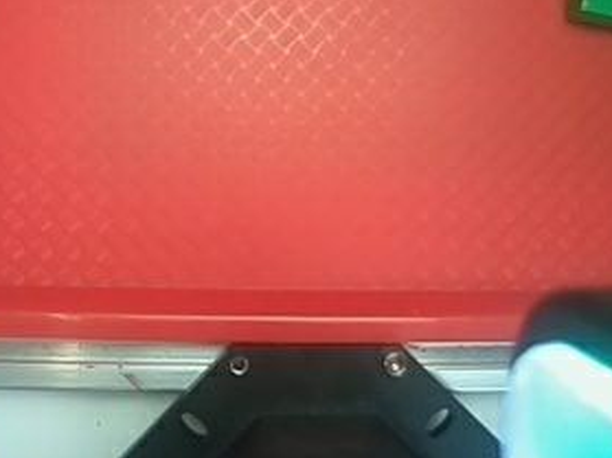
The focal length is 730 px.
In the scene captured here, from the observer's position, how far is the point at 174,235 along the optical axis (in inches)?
11.72

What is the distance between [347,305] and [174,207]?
81mm

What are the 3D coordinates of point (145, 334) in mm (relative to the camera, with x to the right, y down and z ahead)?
(-63, 42, 287)

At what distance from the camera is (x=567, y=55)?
1.009 ft

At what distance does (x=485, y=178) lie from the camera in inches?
12.09

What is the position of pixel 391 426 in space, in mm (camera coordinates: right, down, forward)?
(33, 75, 288)

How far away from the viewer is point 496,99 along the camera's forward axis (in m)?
0.306

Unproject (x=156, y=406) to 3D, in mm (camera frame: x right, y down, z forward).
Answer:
(-61, 73, 303)

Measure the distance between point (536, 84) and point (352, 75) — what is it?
78 mm

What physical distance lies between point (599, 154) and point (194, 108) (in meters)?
0.172

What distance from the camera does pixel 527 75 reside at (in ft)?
1.006

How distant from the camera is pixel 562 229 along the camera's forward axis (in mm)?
311

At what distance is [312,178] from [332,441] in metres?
0.103

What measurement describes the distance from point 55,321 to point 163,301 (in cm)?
4.3

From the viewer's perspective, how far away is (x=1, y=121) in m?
0.289

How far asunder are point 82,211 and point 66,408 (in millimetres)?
82

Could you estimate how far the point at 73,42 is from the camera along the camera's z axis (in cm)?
29.0

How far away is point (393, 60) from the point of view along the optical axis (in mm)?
302
